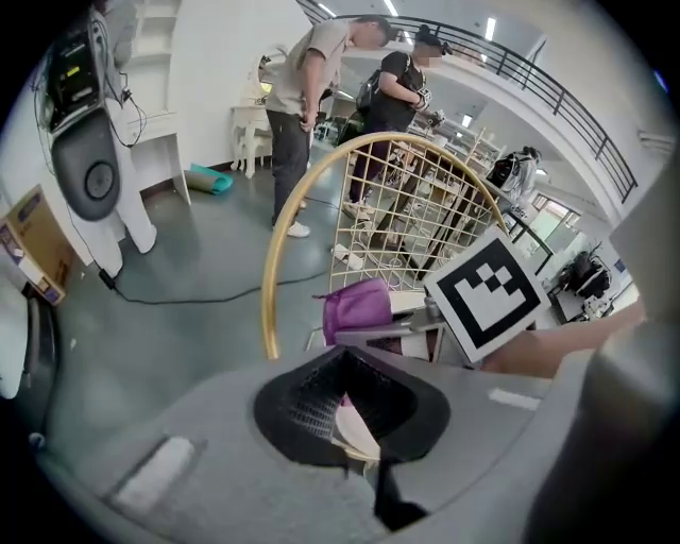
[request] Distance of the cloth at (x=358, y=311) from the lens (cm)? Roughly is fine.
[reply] 17 cm
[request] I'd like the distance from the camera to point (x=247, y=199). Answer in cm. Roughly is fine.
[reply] 119 cm
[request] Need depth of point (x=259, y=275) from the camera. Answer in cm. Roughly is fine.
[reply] 76 cm
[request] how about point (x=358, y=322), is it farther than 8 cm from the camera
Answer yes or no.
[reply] Yes
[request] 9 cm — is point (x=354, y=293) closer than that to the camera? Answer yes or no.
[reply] No
